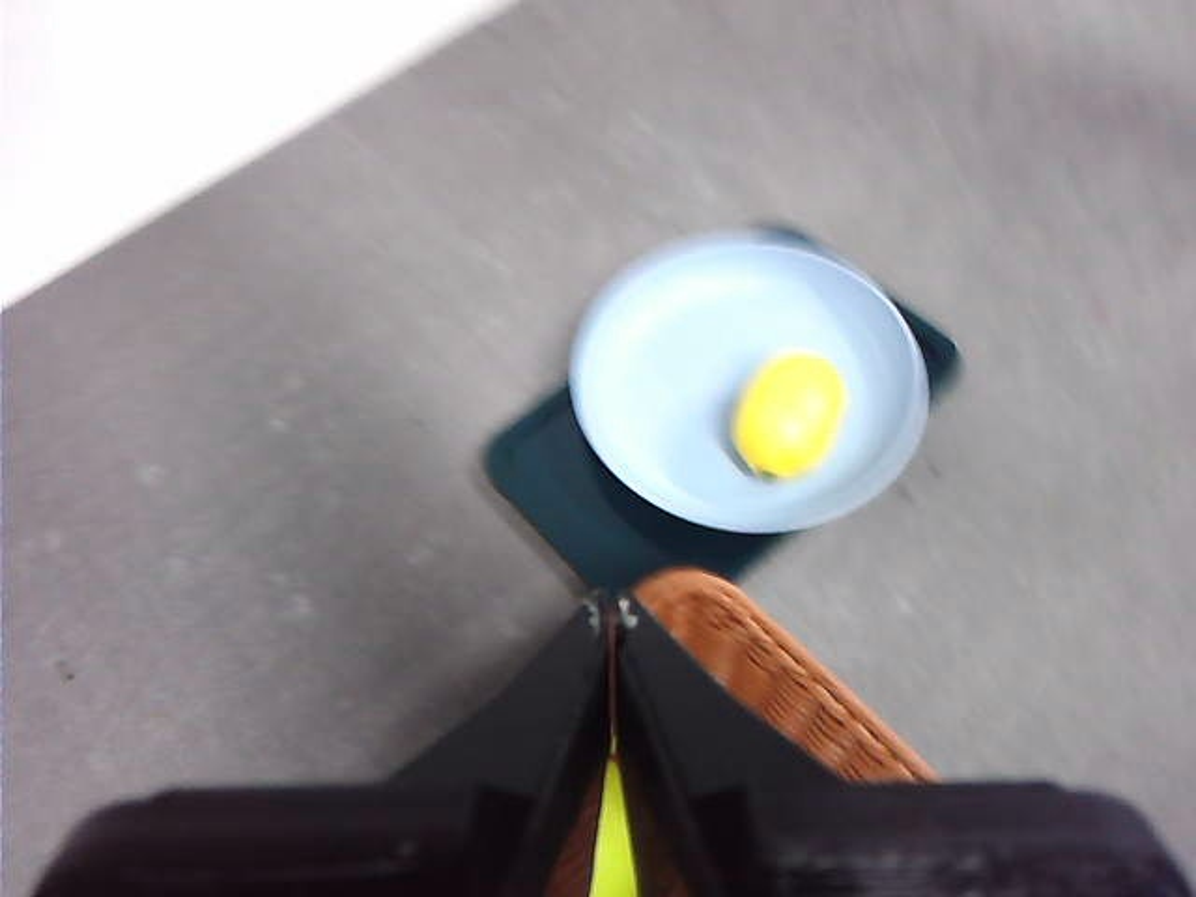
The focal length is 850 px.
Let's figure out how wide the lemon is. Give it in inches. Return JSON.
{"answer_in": 2.2}

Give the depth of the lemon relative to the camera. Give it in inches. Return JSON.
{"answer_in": 18.1}

